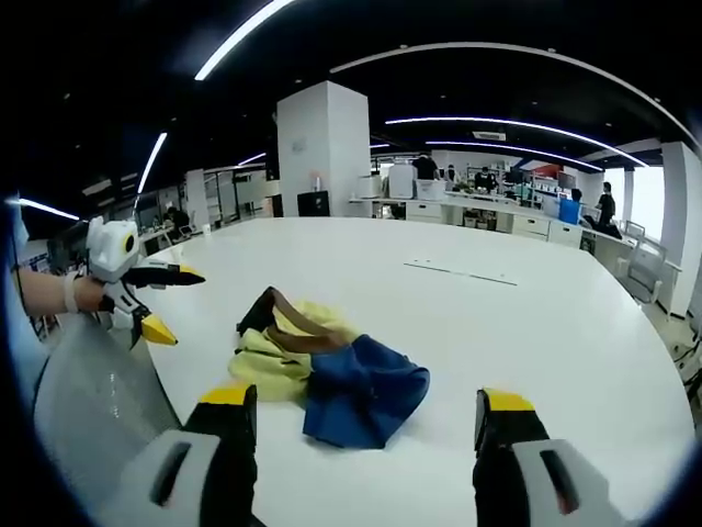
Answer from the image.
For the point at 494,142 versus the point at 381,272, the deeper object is the point at 494,142.
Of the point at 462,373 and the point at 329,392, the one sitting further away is the point at 462,373.
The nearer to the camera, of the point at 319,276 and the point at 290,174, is the point at 319,276.
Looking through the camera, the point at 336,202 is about 284.2 cm away.
